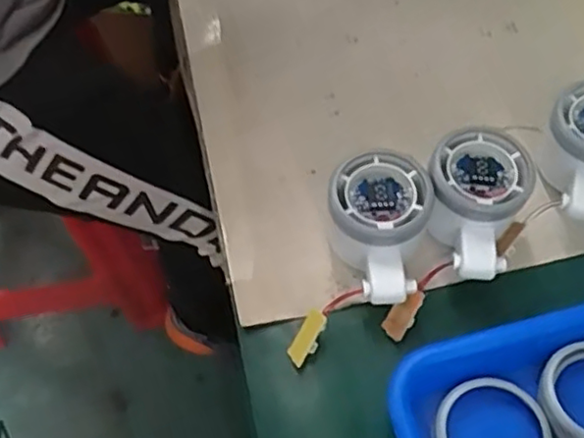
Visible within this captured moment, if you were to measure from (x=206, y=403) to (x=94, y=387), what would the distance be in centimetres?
18.4

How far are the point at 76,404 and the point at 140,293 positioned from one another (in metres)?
0.20

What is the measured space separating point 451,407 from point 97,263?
2.501ft

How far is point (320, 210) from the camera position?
0.40 metres

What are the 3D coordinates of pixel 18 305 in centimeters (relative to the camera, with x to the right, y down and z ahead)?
(-42.8, 13.6, 101.2)

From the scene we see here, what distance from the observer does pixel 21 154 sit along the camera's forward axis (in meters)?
0.62

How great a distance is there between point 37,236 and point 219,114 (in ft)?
2.92

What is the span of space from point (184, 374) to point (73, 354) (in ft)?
0.61

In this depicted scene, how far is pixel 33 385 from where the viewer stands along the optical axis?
103.3cm

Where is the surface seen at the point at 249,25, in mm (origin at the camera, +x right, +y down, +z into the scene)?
(-33, -150, 497)

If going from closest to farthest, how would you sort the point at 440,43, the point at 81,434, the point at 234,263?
the point at 234,263
the point at 440,43
the point at 81,434

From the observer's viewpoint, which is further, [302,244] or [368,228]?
[302,244]

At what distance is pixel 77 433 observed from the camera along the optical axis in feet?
3.26

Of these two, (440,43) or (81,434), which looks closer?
(440,43)

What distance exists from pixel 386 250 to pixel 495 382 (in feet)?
0.29

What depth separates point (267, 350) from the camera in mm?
360

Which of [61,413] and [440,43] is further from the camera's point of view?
[61,413]

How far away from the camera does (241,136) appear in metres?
0.43

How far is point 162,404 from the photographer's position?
1023mm

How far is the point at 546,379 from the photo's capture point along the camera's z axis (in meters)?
0.33

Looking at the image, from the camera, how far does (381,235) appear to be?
33.8cm

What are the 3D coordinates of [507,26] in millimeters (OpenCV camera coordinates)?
(160, -143, 475)

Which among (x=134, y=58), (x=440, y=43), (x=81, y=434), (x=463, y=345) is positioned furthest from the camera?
(x=134, y=58)
